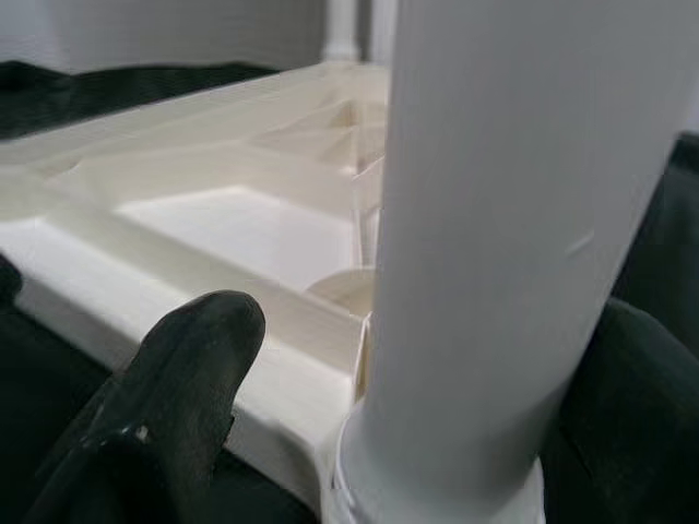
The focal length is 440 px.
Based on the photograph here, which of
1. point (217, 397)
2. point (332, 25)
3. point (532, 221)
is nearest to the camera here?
point (532, 221)

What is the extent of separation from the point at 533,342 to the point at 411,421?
0.079 ft

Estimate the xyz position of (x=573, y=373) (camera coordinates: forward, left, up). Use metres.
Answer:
(0.075, -0.039, -0.020)

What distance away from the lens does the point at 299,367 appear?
5.36 inches

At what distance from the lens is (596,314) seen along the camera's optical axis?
0.221 feet

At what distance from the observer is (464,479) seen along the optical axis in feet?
0.25

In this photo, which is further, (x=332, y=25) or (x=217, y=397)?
(x=332, y=25)

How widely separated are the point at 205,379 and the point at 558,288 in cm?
5.4

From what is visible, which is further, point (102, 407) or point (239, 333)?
point (239, 333)

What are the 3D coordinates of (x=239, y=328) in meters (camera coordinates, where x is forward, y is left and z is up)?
(0.086, 0.021, -0.014)

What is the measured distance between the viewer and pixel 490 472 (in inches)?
2.96

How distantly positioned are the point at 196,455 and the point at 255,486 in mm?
63

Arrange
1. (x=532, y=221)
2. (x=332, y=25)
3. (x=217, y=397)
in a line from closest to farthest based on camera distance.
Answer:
(x=532, y=221) < (x=217, y=397) < (x=332, y=25)

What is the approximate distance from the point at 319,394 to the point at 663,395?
87mm

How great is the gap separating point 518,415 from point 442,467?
1.6 centimetres

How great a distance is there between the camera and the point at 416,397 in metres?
0.07

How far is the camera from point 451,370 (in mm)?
65

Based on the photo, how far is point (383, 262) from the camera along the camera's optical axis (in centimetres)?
6.6

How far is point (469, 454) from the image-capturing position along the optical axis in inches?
2.84

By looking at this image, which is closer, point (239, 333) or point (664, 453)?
point (664, 453)

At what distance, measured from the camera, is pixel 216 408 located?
7.4cm

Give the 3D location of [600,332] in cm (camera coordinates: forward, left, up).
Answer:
(7.3, -4.2, -1.3)
